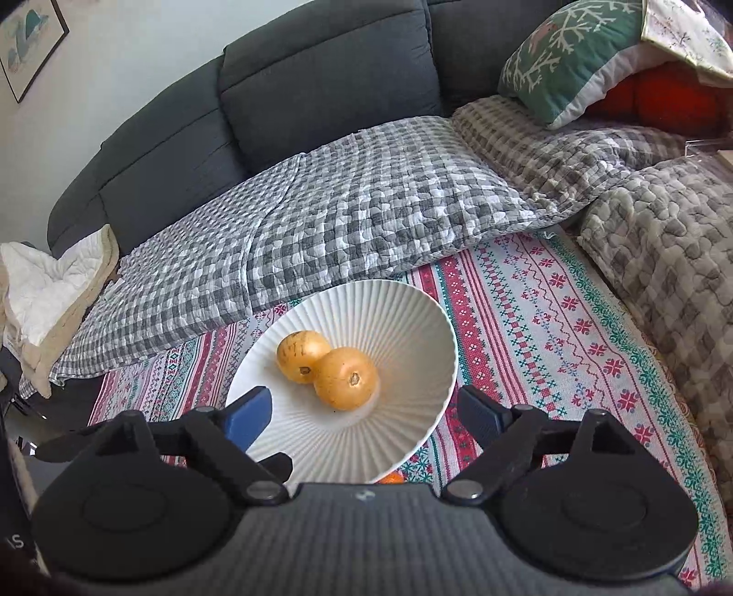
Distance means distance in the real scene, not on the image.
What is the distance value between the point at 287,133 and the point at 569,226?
71.7 cm

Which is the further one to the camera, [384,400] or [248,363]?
[248,363]

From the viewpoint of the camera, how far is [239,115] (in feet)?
2.554

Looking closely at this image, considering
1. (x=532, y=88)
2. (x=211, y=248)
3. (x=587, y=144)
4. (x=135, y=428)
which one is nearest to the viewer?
(x=135, y=428)

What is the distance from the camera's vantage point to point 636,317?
229 mm

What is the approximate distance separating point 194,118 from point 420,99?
2.130ft

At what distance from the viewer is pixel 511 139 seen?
444 millimetres

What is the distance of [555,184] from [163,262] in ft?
2.200

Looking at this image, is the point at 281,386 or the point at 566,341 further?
the point at 281,386

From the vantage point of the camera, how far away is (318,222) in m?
0.435

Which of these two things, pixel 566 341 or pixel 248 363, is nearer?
pixel 566 341

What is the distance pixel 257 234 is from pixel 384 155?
26.7cm

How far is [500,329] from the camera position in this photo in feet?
0.919

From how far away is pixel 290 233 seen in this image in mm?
448

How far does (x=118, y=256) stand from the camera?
0.975m

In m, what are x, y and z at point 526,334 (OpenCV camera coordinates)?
(0.138, 0.020, 0.266)

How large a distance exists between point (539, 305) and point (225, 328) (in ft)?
1.292

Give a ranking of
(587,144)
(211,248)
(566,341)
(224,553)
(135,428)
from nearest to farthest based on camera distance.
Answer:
(224,553) < (135,428) < (566,341) < (587,144) < (211,248)

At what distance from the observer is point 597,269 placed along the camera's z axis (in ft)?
0.920

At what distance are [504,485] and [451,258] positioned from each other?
0.327 metres

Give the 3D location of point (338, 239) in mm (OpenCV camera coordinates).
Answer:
(-30, -87, 406)

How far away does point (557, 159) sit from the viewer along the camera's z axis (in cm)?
32.7

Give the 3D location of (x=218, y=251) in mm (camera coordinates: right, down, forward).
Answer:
(-227, -93, 492)
